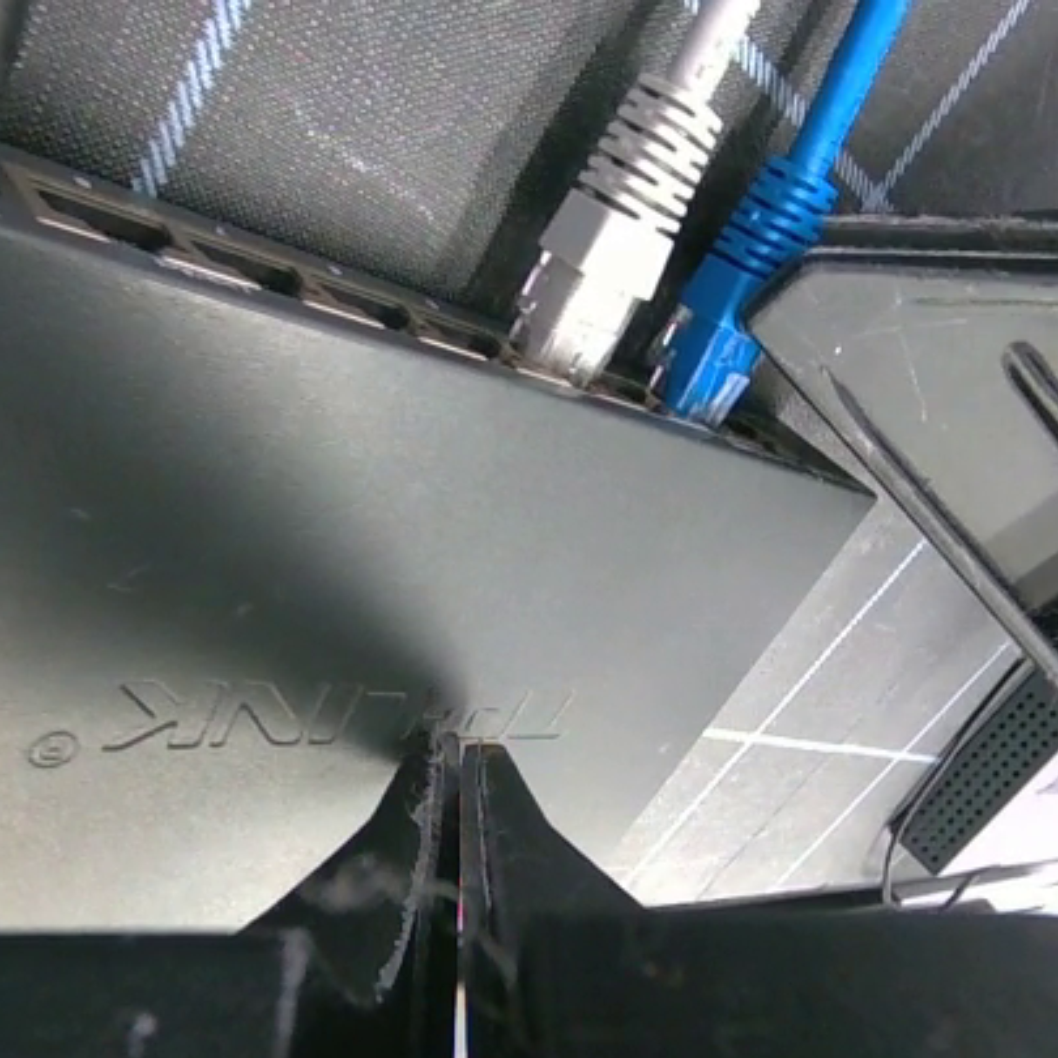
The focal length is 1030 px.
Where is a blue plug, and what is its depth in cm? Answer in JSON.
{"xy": [706, 351], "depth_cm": 13.9}
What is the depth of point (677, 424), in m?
0.13
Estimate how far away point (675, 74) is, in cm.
11.3
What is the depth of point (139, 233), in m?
0.09
